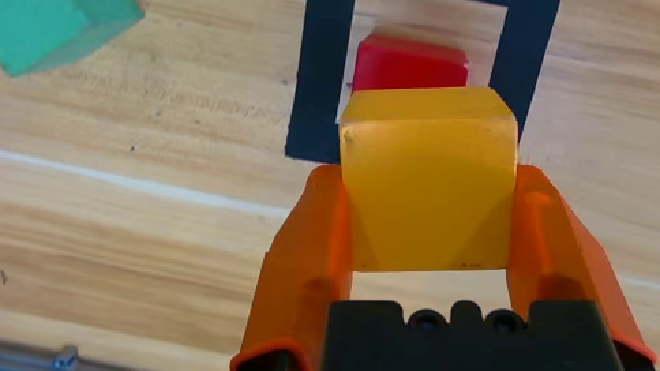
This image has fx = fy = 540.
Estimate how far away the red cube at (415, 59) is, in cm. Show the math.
True span ≈ 4.2 cm
Edge pixels: (355, 63), (466, 57)
Apparent span = √((466 - 355)² + (63 - 57)²) = 111 px
Distance = focal length × true span / apparent span = 540 × 4.2 / 111 = 20.4 cm
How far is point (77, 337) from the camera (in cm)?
28.5
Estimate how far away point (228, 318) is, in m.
0.276
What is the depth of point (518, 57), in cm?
22.5
